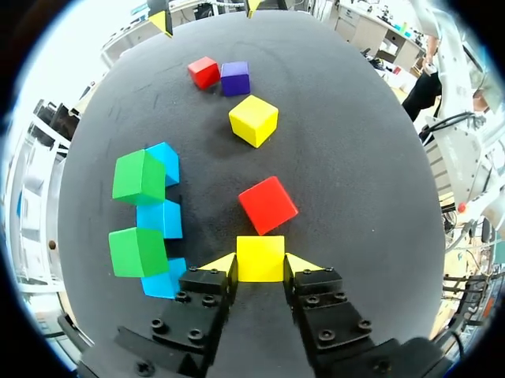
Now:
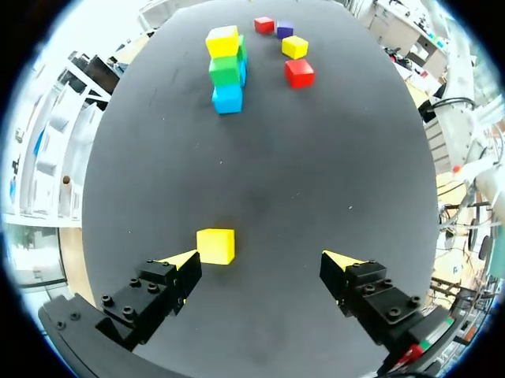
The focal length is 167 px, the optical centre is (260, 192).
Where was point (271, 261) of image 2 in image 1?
out of view
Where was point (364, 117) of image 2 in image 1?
[372, 246]
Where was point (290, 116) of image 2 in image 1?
[261, 291]
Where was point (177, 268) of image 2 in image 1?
on the gripper
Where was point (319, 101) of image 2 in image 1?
[305, 248]
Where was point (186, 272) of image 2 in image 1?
on the gripper
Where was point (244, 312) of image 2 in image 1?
out of view
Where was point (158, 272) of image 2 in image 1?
on the gripper
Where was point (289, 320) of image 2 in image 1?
out of view
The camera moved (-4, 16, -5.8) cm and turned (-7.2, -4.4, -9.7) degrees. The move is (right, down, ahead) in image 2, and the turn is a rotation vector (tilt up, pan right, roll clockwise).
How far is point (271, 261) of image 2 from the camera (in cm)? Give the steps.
In image 1: out of view, so can't triangulate
Depth by eye ~ 16.5 cm
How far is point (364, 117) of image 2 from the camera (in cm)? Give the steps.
In image 1: (372, 246)
Lens distortion: too large to triangulate
Depth by eye ~ 18.2 cm
